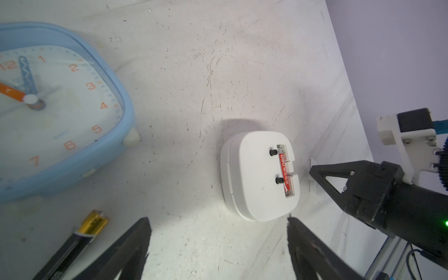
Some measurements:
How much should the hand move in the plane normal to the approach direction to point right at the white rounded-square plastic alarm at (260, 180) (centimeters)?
4.2 centimeters to the right / 2.3 centimeters down.
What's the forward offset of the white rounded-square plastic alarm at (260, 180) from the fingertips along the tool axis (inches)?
Approximately 2.6 inches.
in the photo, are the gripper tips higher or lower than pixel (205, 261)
Higher.
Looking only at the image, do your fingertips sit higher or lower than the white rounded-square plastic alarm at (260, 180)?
Lower.
